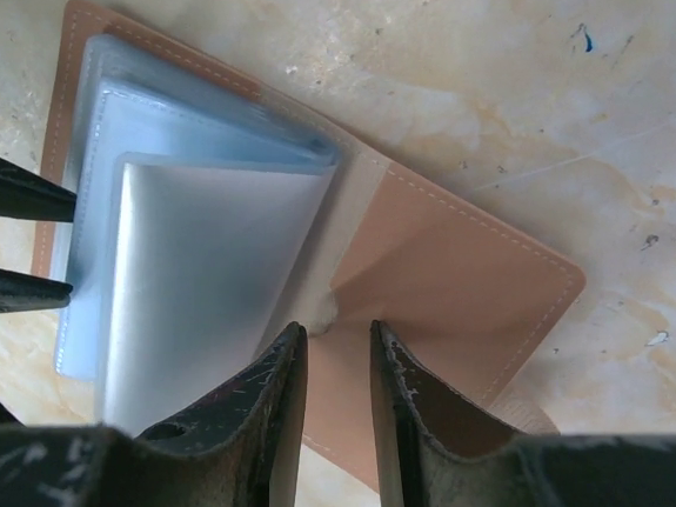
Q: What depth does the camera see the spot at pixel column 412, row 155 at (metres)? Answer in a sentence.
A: The spot at pixel column 412, row 155 sits 0.139 metres from the camera.
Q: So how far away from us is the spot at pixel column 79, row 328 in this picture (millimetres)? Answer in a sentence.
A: The camera is separated from the spot at pixel column 79, row 328 by 153 millimetres.
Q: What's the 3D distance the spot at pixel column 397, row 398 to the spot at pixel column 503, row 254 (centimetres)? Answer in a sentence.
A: A string stretched from the spot at pixel column 397, row 398 to the spot at pixel column 503, row 254 would measure 6.7 centimetres.
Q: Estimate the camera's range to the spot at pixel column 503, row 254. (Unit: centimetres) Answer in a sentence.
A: The z-distance from the camera to the spot at pixel column 503, row 254 is 14.1 centimetres.
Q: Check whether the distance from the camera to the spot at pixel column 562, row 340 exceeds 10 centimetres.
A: yes
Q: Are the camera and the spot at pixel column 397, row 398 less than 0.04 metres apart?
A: no
